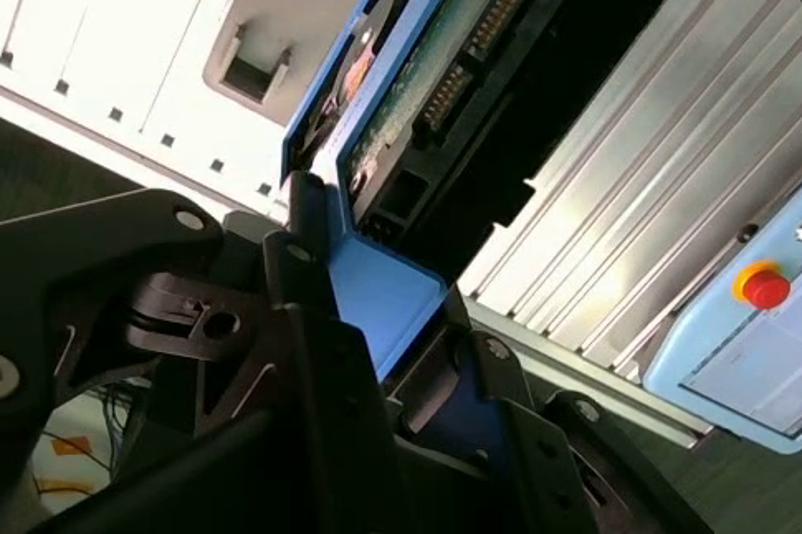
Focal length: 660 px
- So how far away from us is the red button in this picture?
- It's roughly 48.4 cm from the lens.
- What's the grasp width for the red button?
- I'd put it at 2.9 cm.
